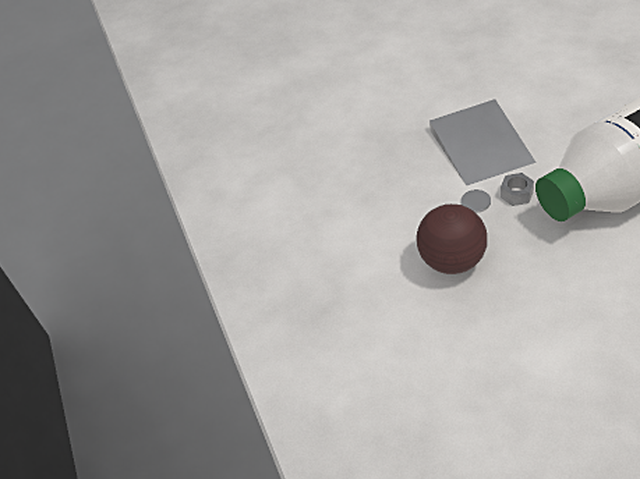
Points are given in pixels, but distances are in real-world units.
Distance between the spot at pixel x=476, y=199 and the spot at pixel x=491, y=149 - 5 cm
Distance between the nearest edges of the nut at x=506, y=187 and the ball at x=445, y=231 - 4 cm
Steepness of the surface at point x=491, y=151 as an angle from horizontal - 9°
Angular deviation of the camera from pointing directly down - 43°
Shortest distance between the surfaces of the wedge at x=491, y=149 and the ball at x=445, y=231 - 5 cm
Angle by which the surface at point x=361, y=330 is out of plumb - 90°
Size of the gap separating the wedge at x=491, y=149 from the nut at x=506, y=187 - 1 cm
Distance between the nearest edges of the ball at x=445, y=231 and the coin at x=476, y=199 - 3 cm
